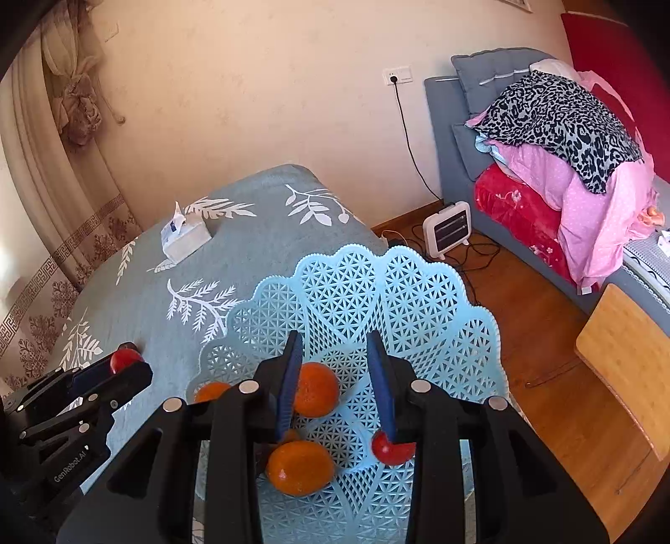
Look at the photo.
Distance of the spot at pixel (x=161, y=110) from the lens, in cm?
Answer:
Approx. 81.2 cm.
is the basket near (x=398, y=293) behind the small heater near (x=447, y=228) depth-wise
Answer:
No.
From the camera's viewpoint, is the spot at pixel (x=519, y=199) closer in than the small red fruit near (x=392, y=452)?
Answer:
No.
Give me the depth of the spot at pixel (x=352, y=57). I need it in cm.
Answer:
Approx. 94.0 cm.
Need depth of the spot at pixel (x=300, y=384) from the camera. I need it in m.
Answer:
Approx. 0.155 m.
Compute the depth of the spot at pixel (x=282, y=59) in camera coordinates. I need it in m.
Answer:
Approx. 0.867 m.
